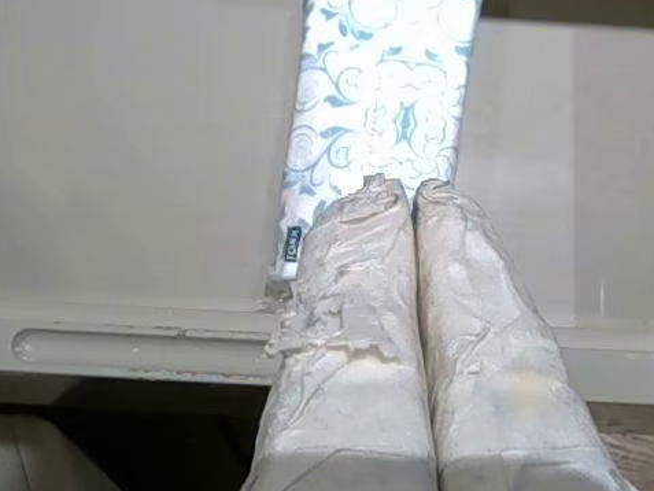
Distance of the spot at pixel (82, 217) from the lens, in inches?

21.0 inches

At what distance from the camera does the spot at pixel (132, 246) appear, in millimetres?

529 millimetres

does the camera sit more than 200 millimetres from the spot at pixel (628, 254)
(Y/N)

Y

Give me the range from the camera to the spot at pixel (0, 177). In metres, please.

0.541 metres

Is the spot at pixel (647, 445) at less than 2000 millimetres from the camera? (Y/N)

Y

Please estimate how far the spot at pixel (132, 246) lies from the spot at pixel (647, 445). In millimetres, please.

607 millimetres

